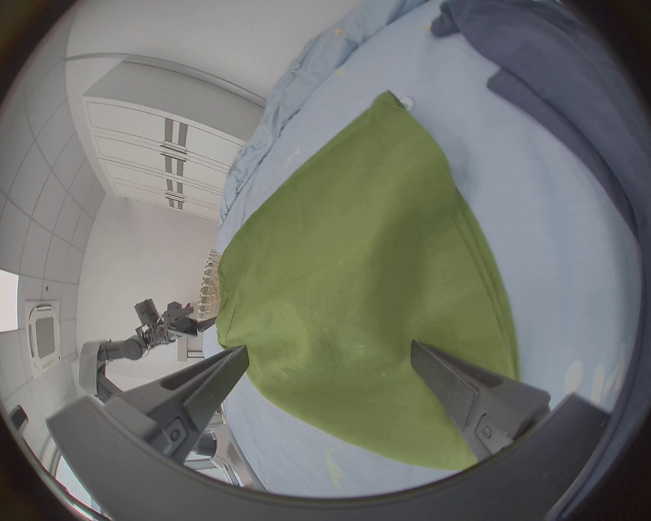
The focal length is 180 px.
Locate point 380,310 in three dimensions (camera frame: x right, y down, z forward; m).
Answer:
(0.030, 0.026, 0.089)

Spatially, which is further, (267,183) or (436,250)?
(267,183)

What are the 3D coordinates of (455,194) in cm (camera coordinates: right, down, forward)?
(8.0, -4.1, 8.8)

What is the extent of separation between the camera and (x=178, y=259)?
2463 mm

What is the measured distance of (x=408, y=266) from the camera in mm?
89

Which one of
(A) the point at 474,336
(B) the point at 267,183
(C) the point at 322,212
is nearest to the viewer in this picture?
(A) the point at 474,336

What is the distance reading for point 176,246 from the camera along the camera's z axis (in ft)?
7.69

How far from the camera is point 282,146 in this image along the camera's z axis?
0.41m

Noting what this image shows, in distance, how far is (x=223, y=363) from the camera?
6.6 centimetres

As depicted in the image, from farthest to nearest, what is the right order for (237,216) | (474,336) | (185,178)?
(185,178), (237,216), (474,336)

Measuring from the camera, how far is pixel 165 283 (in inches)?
97.87

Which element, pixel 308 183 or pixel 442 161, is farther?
pixel 308 183

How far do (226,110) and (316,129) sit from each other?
53.38 inches

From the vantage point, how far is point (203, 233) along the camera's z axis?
8.156 feet

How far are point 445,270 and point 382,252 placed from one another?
1.44 inches

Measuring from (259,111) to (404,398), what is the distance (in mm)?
1810

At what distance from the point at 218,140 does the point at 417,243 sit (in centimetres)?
151.3

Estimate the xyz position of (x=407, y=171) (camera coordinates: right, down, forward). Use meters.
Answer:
(0.047, -0.051, 0.088)

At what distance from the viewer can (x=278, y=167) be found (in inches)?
14.90

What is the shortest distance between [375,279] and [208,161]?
5.668 feet

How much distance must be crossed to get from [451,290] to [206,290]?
1.810ft

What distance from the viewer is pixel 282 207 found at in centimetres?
20.2

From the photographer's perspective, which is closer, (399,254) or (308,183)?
(399,254)
